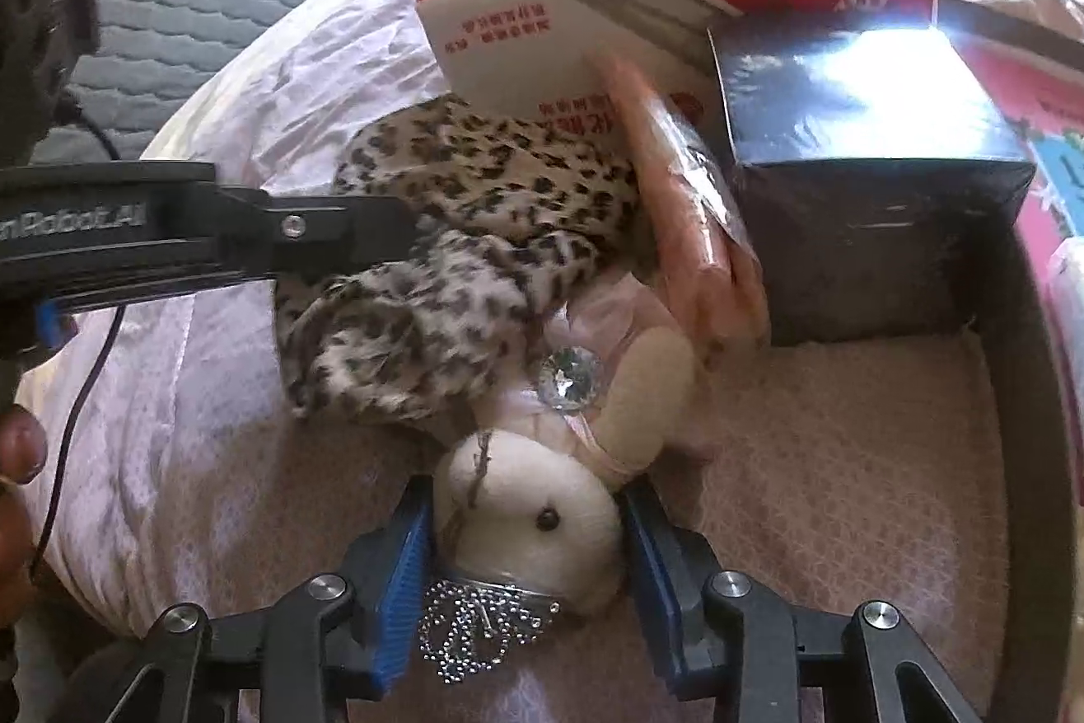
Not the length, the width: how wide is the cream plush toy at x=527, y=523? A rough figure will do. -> 37 millimeters.
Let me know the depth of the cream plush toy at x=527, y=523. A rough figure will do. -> 100 millimeters.
